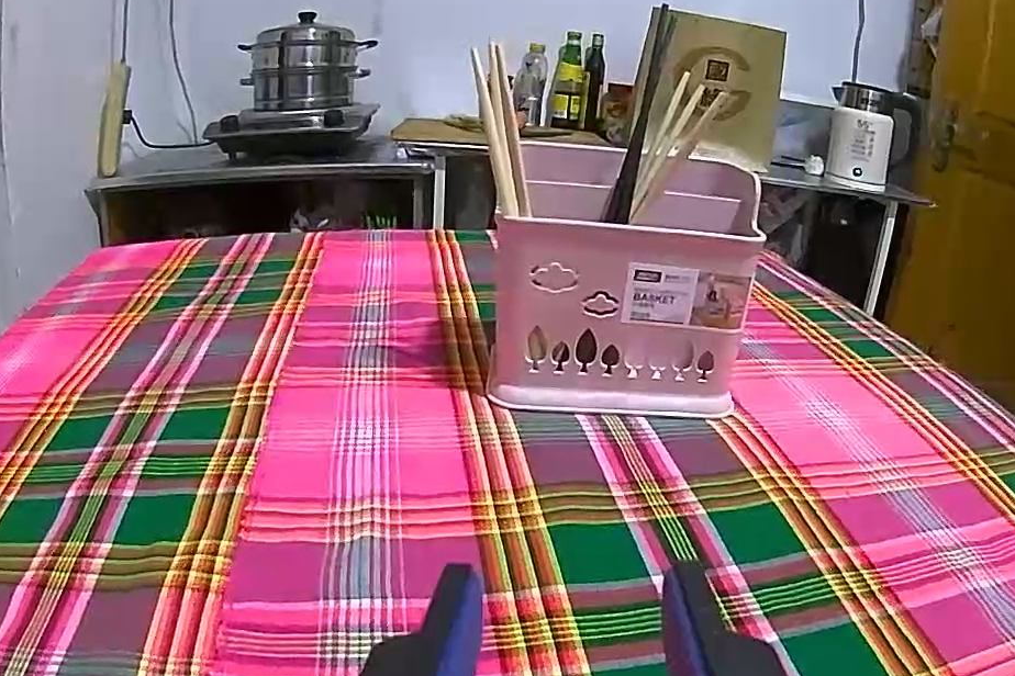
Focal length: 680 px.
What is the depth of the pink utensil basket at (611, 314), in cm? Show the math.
True span ≈ 13.9 cm
Opposite edges: (495, 273), (751, 287)
Span in pixels = √((751 - 495)² + (287 - 273)²) = 256 px
Distance from the camera = focal length × true span / span in pixels = 680 × 13.9 / 256 = 36.9 cm
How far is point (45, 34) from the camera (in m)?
0.791
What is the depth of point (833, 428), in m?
0.392
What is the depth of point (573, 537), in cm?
28.7
